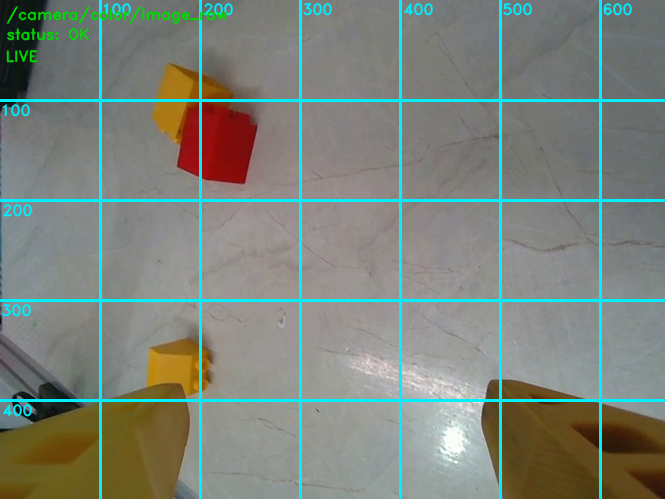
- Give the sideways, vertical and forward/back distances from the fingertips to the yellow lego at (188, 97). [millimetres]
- 88 mm left / 47 mm up / 198 mm forward
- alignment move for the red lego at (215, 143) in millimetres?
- 68 mm left / 23 mm up
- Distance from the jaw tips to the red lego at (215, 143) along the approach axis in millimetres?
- 174 mm
